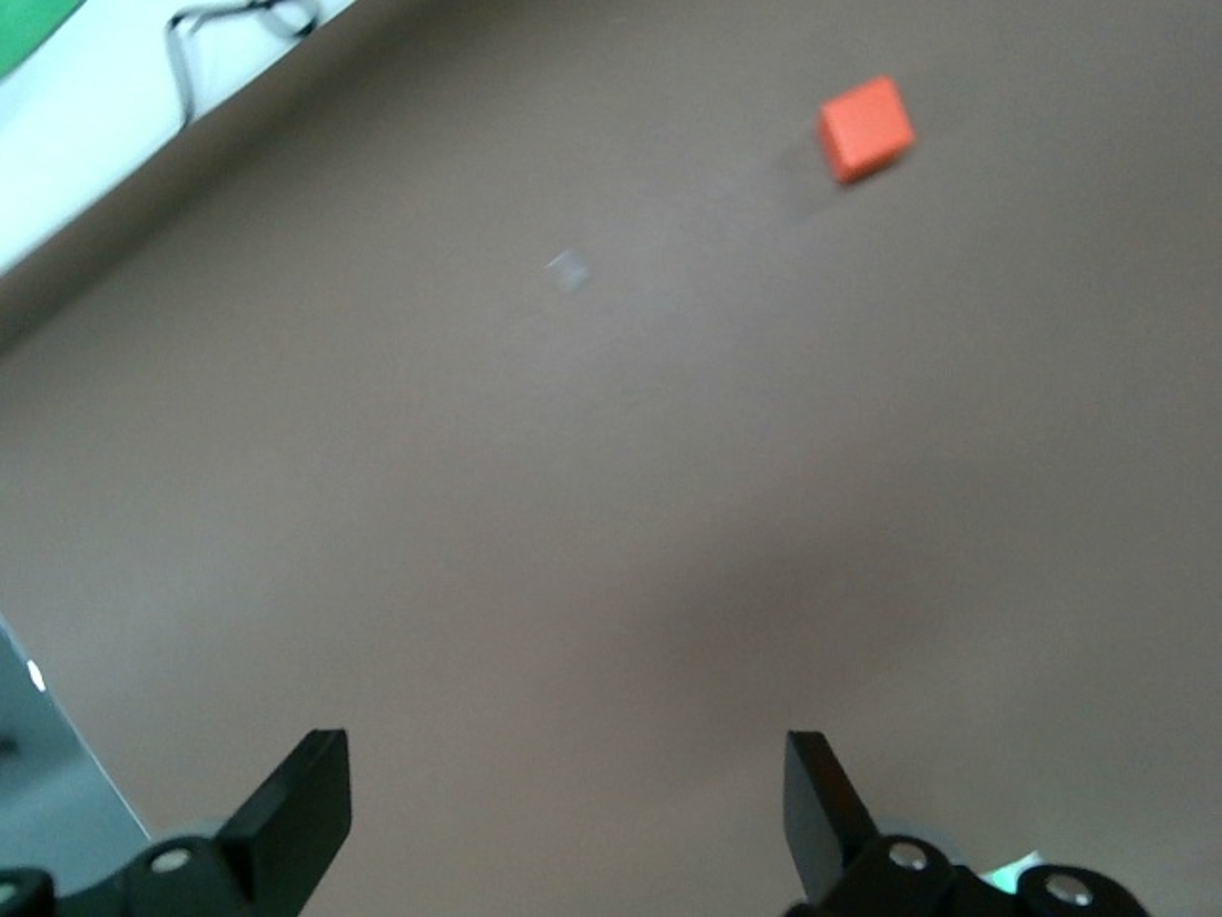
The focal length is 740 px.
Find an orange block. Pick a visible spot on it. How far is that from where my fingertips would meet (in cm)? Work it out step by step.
Where the fingertips would meet: pixel (570, 746), depth ≈ 16.4 cm
Orange block: pixel (863, 128), depth ≈ 52.5 cm
Forward = object depth - fingertip depth = 52.5 - 16.4 = 36.1 cm
Right of the fingertips ≈ 18.7 cm
Down from the fingertips ≈ -30.3 cm
Distance = sqrt(forward^2 + right^2 + down^2) = sqrt(36.1^2 + 18.7^2 + (-30.3)^2) = 50.7 cm
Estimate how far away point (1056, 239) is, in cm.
56.4
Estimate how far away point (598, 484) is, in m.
0.642
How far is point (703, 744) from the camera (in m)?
0.667
